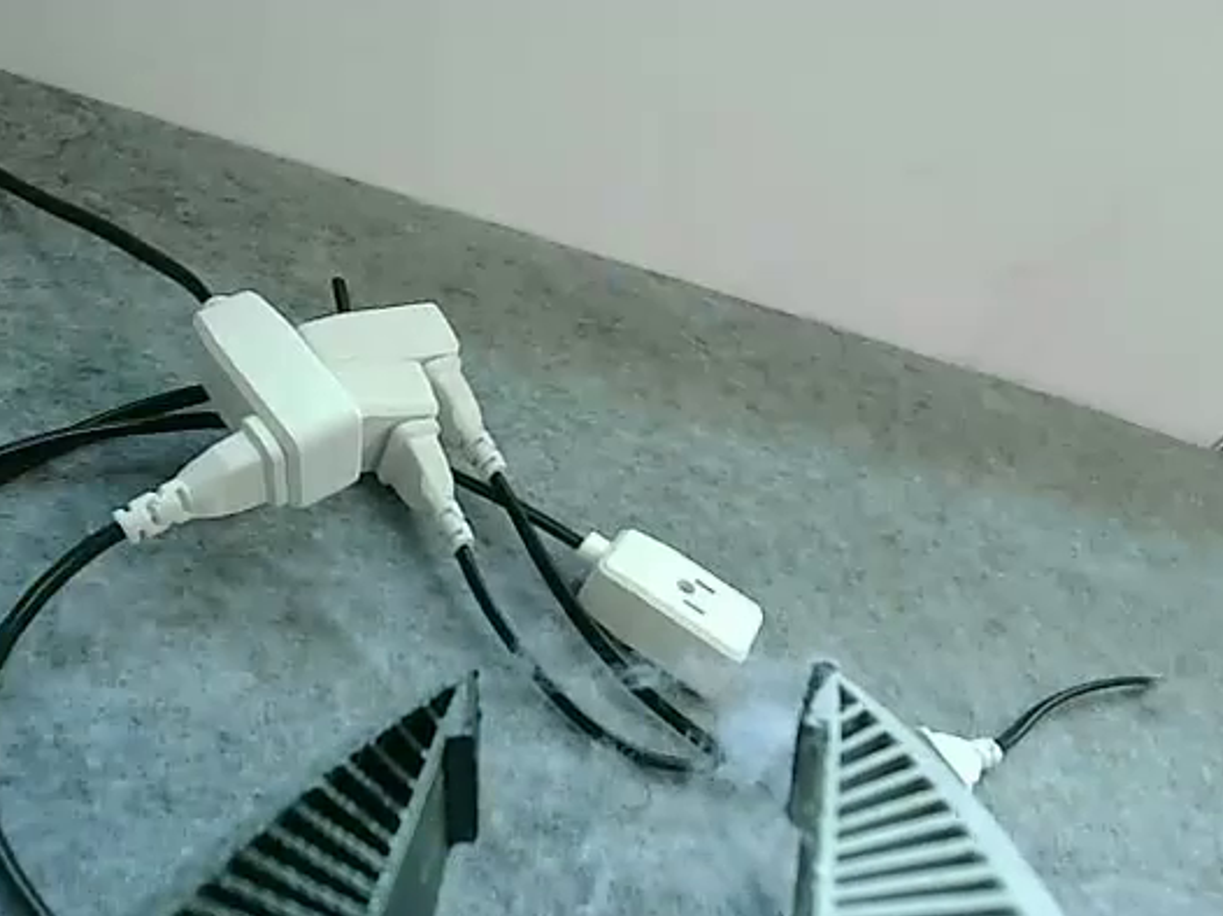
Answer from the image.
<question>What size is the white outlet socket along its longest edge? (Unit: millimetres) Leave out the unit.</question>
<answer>55</answer>
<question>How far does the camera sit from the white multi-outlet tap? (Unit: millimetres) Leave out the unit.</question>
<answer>249</answer>
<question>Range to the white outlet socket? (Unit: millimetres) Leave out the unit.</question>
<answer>287</answer>
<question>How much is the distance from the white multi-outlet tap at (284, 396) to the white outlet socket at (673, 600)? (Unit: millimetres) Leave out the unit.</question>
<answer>116</answer>
